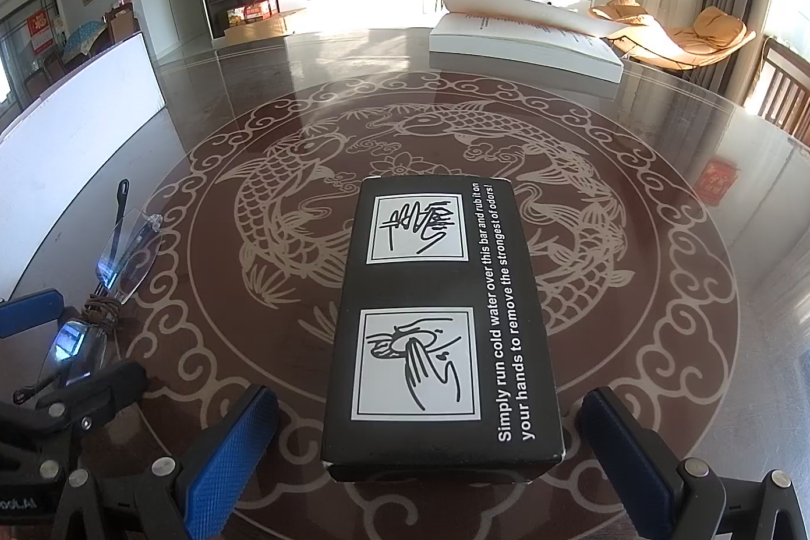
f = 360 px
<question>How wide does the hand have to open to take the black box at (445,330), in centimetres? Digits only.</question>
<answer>5.4</answer>
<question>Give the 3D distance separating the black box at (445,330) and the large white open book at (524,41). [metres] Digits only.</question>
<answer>0.332</answer>
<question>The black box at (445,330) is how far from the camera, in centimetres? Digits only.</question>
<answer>9.0</answer>
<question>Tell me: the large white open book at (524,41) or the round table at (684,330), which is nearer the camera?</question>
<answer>round table</answer>
